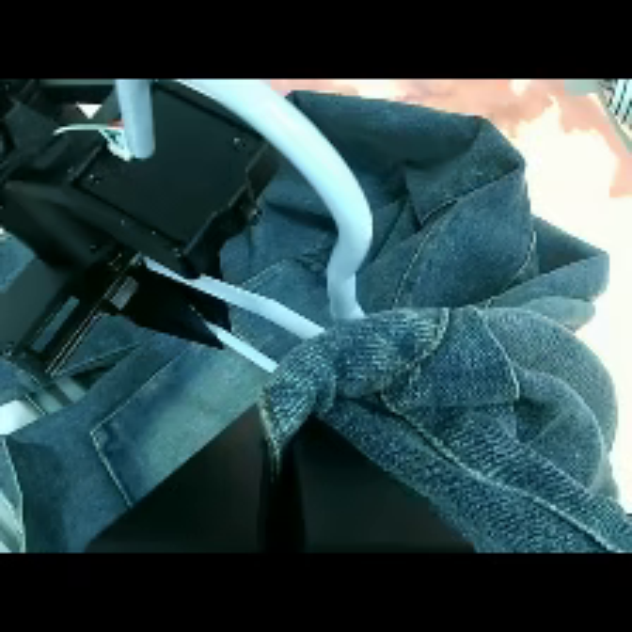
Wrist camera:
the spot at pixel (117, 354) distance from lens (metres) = 0.485
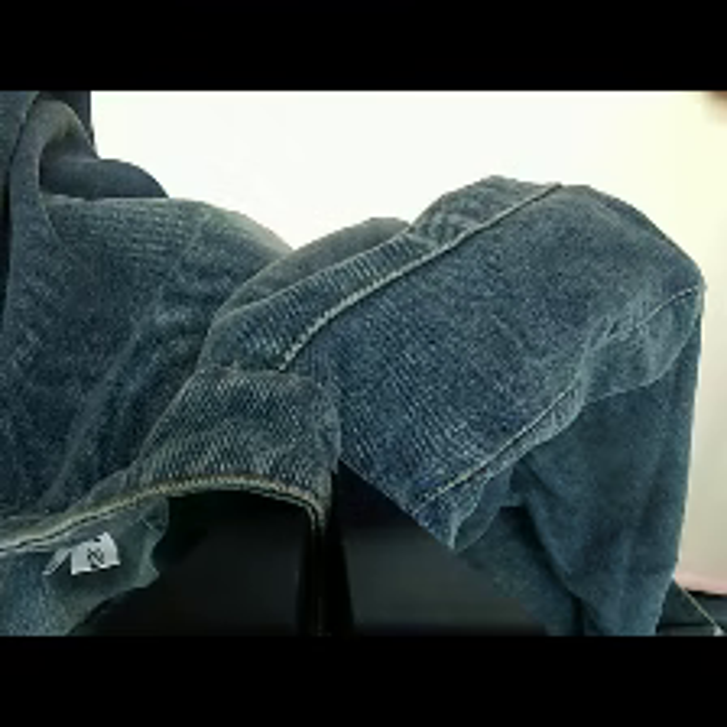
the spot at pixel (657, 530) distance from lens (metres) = 0.393
